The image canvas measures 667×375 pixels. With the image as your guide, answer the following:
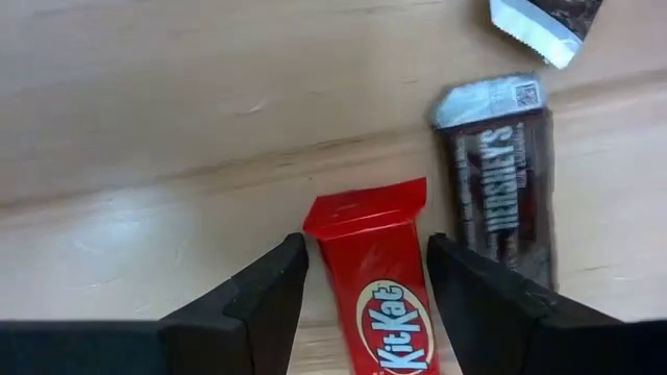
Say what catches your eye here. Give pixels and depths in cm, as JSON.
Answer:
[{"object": "red Kit Kat bar", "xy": [380, 292], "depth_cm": 10.2}]

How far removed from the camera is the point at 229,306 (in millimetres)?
62

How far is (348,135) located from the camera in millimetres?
100

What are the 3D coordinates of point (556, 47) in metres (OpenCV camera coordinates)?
(0.059, -0.039, 0.090)

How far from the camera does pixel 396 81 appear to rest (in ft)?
0.32

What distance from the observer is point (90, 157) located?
0.10m

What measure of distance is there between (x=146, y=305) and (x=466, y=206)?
108 millimetres

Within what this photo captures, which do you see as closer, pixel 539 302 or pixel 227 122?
pixel 539 302

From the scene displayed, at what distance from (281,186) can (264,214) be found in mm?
10

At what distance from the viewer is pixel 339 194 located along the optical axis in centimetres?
10.4

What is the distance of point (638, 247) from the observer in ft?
0.37

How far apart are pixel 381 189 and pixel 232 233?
4.9 cm

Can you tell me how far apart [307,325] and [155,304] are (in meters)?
0.05

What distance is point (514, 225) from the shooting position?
0.333 feet

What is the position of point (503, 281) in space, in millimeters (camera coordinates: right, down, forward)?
(36, 20, 73)

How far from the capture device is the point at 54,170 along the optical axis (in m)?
0.10
